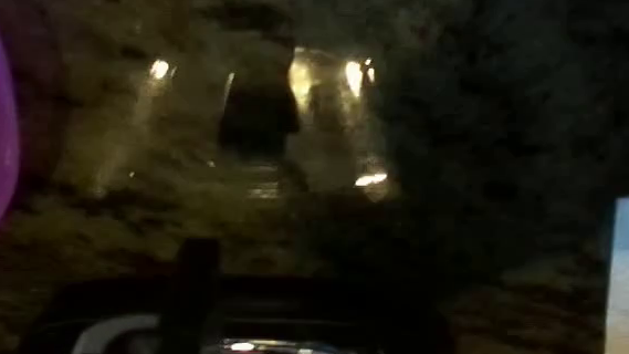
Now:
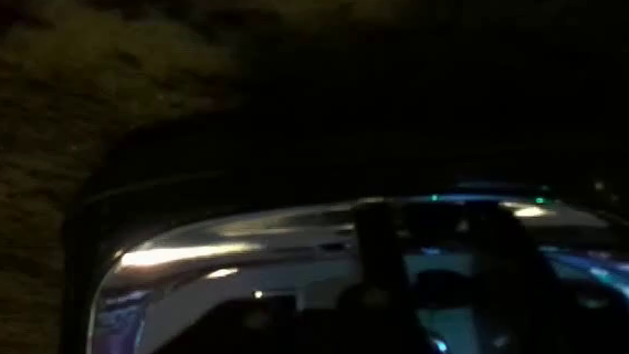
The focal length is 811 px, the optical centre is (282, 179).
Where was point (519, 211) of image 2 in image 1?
out of view
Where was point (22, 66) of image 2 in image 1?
[13, 235]
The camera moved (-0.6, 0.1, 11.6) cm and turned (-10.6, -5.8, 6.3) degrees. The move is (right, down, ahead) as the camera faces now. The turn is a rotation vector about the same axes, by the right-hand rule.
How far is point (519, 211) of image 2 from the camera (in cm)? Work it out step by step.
Same point in image 1: out of view, so can't triangulate
Depth by eye ≈ 17.5 cm
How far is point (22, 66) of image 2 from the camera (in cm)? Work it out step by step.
Same point in image 1: (13, 235)
Lens distortion: small
Without the rotation = (13, 235) rotated by (10.6, 5.8, -6.3) degrees = (101, 109)
Shift in x = 101 − 22 = 79 px
Pixels from centre = 101 − 282 = -181 px
Depth = (focal length × move right − pixels from centre × move ahead) ÷ shift = (811 × (-0.6) − (-181) × 11.6) ÷ 79 = (-486.6 − (-2099.6)) ÷ 79 = 1613 ÷ 79 = 20.4 cm
